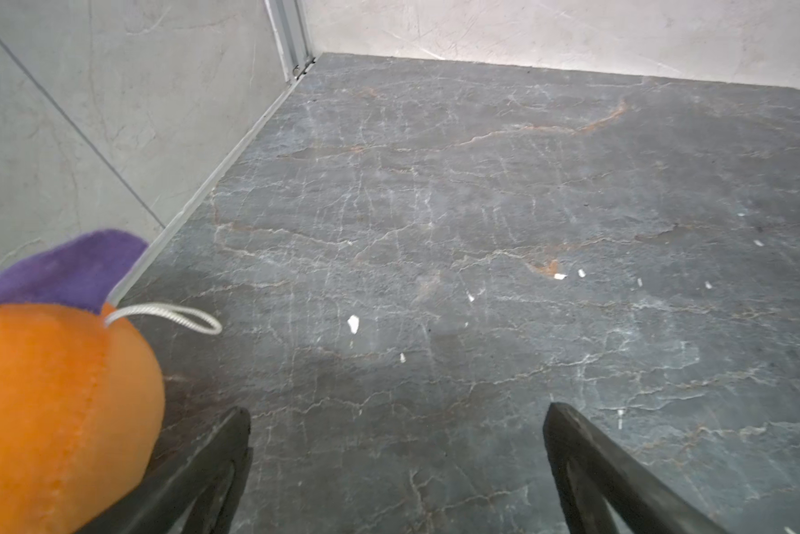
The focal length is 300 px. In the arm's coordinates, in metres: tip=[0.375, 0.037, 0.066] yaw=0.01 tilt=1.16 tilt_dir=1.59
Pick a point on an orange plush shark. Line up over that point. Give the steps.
Orange plush shark: pixel (51, 398)
Spot straight below the gripper: (400, 458)
Error right in the picture ≈ -0.097 m
Error up in the picture ≈ 0.004 m
Picture right, in the arm's axes = (cos(yaw), sin(yaw)) = (cos(0.01), sin(0.01)) = (1.000, 0.010)
Picture up, in the arm's axes = (-sin(yaw), cos(yaw)) = (-0.010, 1.000)
Move = error right · picture right + error up · picture up = -0.097 · (1.000, 0.010) + 0.004 · (-0.010, 1.000) = (-0.097, 0.003) m
Target = tip + move = (0.375, 0.037) + (-0.097, 0.003) = (0.278, 0.040) m
Distance to move = √((-0.097)² + 0.003²) = 0.097 m
Already lined up (within 0.02 m)? 0.097 ≥ 0.02, so no
